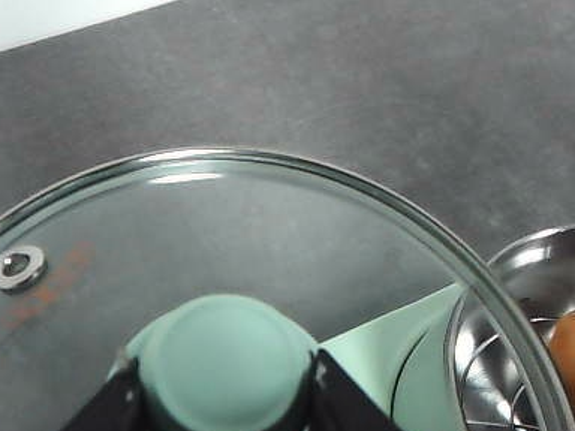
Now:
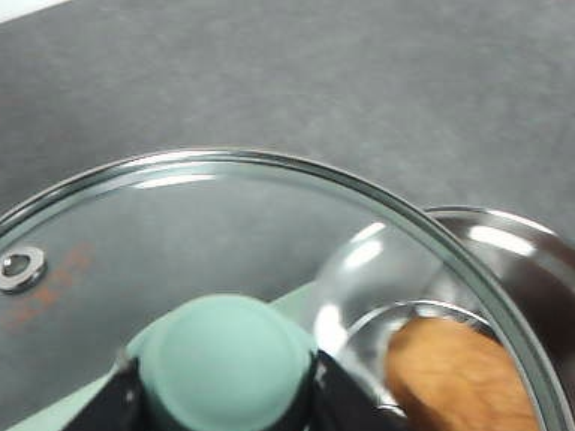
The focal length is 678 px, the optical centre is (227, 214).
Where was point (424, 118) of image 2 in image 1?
[535, 135]
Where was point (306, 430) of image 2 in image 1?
on the gripper
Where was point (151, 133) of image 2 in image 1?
[260, 135]
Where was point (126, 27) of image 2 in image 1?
[235, 28]
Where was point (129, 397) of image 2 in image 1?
on the gripper
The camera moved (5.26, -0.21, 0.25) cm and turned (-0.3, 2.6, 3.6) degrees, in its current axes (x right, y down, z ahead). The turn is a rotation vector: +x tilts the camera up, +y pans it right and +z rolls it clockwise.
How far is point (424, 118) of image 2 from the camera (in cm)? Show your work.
In image 1: (535, 135)
Lens distortion: small
Corrected for the turn = (535, 135) rotated by (0.3, -2.6, -3.6) degrees = (493, 115)
Disparity in x = 493 − 424 = 69 px
Pixels from centre = 493 − 227 = 266 px
Depth = (focal length × move right − pixels from centre × move ahead) / disparity = (678 × 5.26 − 266 × 0.25) / 69 = (3566.28 − 66.5) / 69 = 3499.78 / 69 = 50.7 cm
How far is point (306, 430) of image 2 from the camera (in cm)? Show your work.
In image 1: it moves with the camera, so can't triangulate
Depth by eye ≈ 11.3 cm
